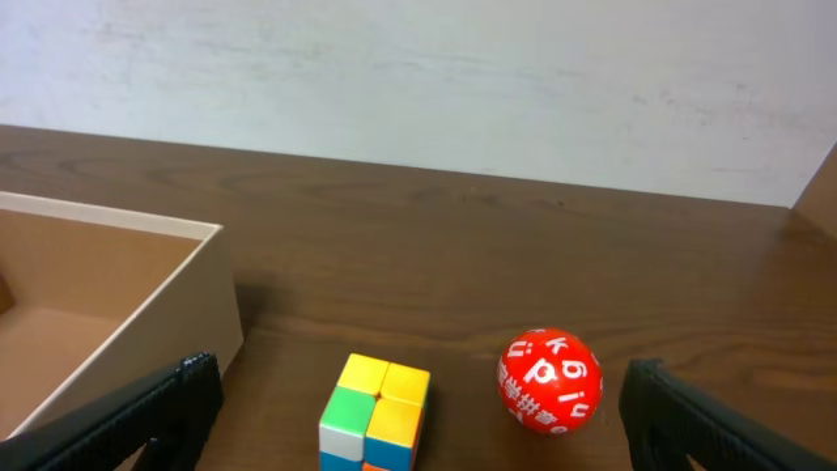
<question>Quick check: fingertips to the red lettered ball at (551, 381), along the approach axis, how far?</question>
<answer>~4.5 in.</answer>
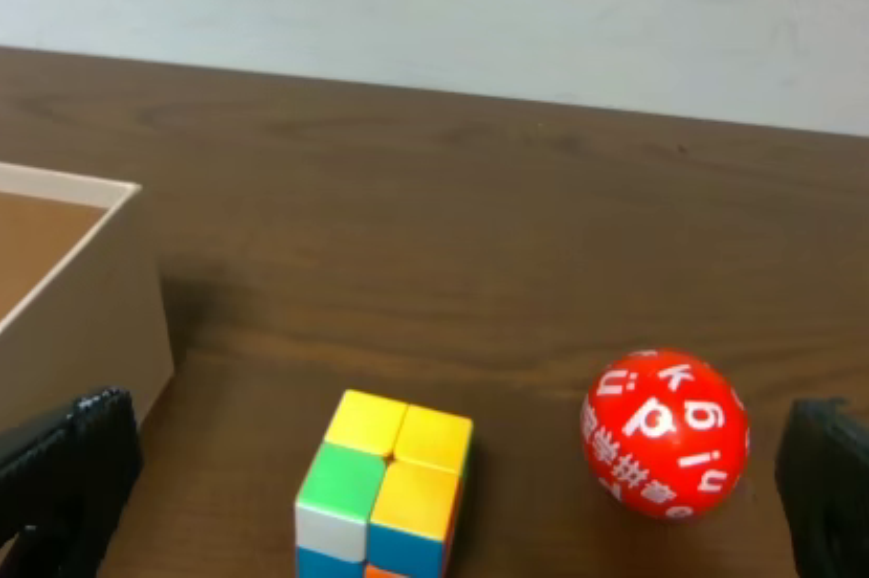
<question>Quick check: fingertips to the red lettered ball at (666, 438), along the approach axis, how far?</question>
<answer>~4.4 in.</answer>
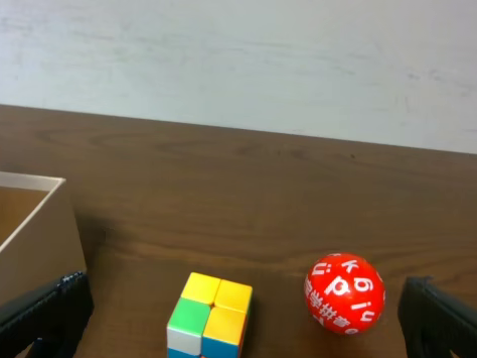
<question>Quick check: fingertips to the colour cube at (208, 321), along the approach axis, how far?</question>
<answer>~3.4 in.</answer>
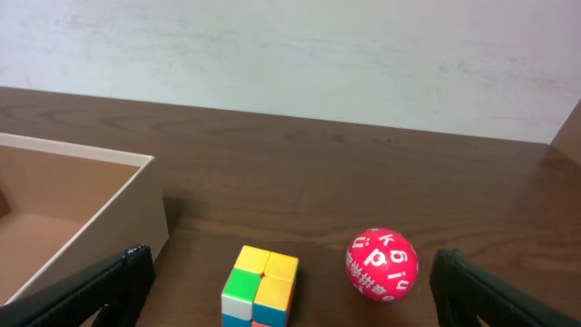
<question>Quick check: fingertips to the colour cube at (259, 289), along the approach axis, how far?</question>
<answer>~3.4 in.</answer>
